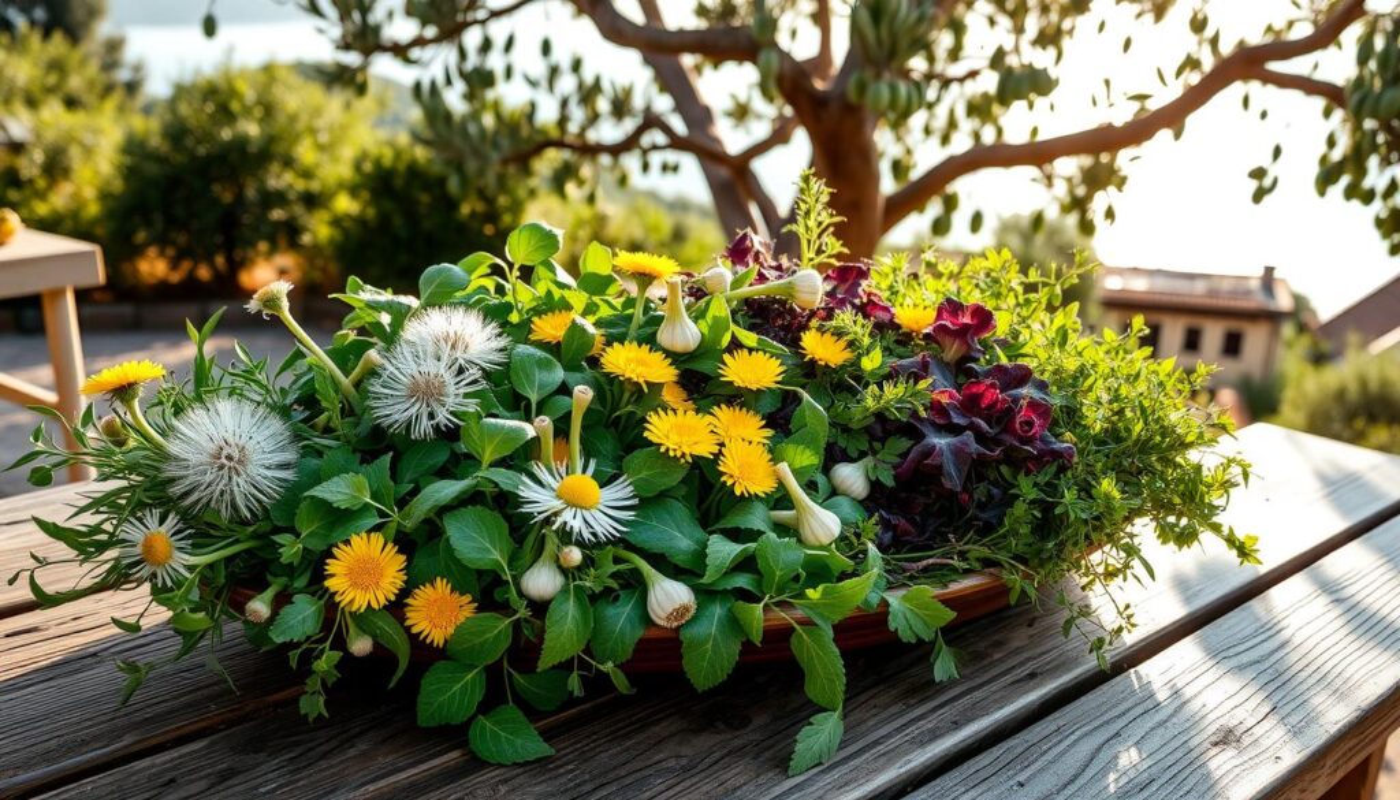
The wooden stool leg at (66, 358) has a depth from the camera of 286 centimetres.
